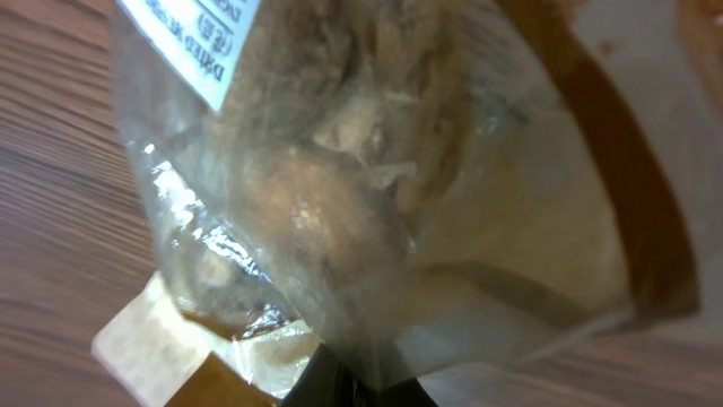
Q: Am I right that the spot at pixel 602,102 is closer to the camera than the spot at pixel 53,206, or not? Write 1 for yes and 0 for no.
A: 1
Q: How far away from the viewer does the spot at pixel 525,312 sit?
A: The spot at pixel 525,312 is at a depth of 5.1 inches.
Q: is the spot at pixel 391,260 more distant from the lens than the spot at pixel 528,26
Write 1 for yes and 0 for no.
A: 1
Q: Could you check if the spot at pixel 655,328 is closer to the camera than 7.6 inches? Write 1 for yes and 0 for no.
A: 1
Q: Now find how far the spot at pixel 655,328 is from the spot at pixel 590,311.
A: The direct distance between the spot at pixel 590,311 and the spot at pixel 655,328 works out to 0.8 inches.
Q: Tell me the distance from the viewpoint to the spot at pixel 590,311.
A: The spot at pixel 590,311 lies at roughly 4.9 inches from the camera.
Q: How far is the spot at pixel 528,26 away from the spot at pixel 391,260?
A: The spot at pixel 391,260 lies at a distance from the spot at pixel 528,26 of about 3.3 inches.
